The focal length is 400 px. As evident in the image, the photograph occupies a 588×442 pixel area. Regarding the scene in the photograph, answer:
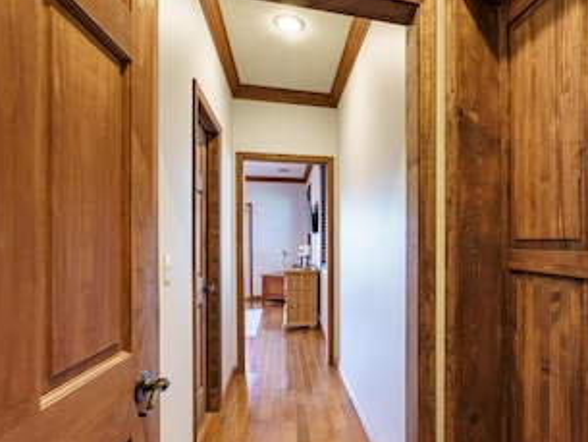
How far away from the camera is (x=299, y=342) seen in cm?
488

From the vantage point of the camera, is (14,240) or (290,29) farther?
(290,29)

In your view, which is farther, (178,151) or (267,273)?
(267,273)

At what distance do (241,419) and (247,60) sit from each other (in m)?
2.62

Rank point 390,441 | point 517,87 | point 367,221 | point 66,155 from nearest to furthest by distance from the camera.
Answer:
point 66,155 → point 517,87 → point 390,441 → point 367,221

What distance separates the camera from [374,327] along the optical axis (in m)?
2.35

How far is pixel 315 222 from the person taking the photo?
645 cm

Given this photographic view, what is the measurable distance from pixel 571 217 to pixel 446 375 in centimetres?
63

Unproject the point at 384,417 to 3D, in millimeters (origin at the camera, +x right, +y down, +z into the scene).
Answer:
(517, 1056, 2047)

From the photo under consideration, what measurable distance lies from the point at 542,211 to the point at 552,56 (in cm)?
40

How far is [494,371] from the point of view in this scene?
43.9 inches

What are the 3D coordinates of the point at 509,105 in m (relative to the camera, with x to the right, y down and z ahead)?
(0.68, -0.35, 1.13)

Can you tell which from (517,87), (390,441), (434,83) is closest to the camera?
(517,87)

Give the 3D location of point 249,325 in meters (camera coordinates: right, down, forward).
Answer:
(-0.48, 1.53, 6.09)

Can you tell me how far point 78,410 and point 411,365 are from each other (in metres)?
0.98

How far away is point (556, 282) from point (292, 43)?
255 centimetres

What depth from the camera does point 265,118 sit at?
12.7 feet

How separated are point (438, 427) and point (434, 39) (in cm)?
129

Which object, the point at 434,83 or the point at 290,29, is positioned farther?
the point at 290,29

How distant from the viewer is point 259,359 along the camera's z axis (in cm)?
430

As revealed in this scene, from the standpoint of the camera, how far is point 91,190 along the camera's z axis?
2.82 ft

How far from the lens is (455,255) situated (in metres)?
1.14

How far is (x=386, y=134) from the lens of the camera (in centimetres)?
213
